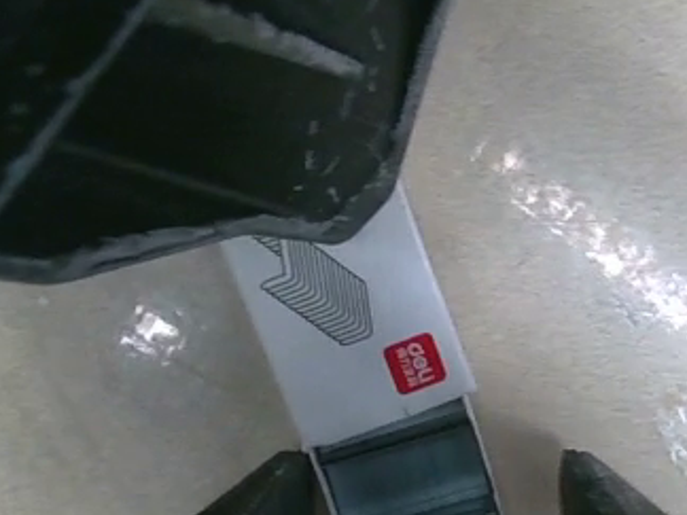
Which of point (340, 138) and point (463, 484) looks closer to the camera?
point (340, 138)

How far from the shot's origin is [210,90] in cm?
7.8

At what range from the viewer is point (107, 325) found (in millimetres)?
155

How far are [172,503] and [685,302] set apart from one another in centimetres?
10.1

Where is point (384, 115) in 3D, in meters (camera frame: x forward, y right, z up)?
(0.105, 0.005, 0.017)

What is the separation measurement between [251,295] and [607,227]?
6.4 centimetres

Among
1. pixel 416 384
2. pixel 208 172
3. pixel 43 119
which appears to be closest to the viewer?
pixel 43 119

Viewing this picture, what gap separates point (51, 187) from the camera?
67mm

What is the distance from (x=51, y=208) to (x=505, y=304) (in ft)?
0.32

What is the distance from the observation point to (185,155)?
0.08 m

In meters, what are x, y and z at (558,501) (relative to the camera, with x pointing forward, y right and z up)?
(0.148, 0.040, -0.045)

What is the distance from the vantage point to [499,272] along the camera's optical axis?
14.9cm

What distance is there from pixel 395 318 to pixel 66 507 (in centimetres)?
7.3

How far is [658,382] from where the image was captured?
146mm

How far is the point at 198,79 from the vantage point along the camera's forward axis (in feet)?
0.25

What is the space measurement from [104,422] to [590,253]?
0.09 metres

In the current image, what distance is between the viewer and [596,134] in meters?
0.15

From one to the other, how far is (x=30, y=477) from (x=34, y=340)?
0.03 meters

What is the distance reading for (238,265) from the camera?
0.449 feet

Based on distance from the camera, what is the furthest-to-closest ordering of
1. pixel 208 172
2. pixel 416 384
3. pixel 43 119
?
pixel 416 384 > pixel 208 172 > pixel 43 119

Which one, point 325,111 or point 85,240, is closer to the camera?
point 85,240

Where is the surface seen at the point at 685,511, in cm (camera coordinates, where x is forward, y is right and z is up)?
(14.6, 6.4, -4.7)

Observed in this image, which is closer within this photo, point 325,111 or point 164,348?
point 325,111
